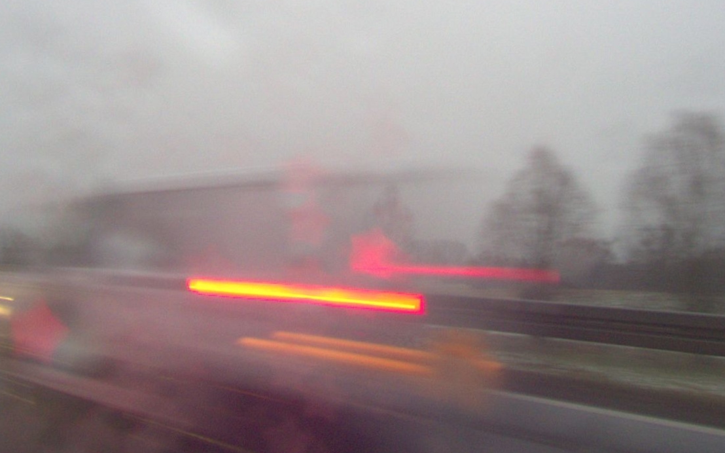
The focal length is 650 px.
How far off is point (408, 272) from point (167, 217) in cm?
192

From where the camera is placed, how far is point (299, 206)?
130 inches

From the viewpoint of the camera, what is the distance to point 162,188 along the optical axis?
414cm

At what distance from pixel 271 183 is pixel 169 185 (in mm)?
914

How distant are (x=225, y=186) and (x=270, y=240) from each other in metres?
0.52

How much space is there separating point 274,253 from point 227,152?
2.45ft

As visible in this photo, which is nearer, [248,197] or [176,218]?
[248,197]

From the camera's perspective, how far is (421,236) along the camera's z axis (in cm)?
281

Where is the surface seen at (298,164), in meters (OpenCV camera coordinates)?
(-0.34, -0.31, 3.41)

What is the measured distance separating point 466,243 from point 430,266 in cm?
18

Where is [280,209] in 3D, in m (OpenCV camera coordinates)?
(-0.43, -0.09, 3.43)

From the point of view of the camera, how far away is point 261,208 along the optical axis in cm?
354

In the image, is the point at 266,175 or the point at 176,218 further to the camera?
the point at 176,218

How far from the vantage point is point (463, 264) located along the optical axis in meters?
2.75

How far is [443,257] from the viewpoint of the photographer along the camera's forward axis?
9.08 feet

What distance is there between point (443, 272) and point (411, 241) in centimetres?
20

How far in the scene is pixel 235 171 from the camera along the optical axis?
12.3ft

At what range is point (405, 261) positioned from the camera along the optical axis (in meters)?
2.85

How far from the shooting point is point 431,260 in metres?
2.80

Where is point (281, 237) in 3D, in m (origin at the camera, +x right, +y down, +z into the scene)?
(-0.41, 0.05, 3.28)
